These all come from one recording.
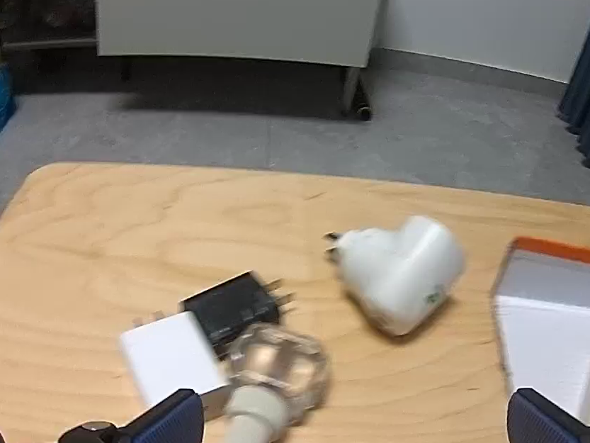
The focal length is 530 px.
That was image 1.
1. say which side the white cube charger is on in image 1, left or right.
left
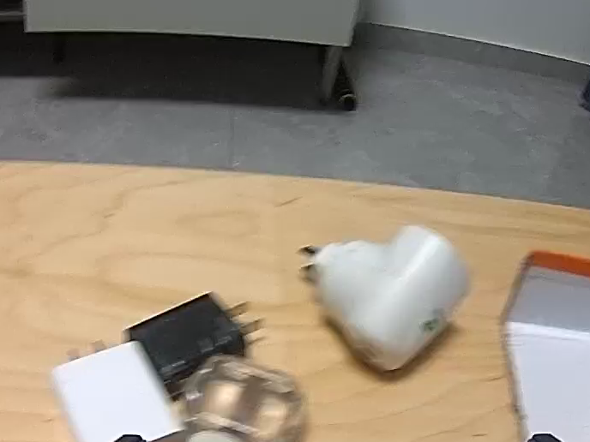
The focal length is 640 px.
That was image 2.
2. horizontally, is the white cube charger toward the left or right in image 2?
left
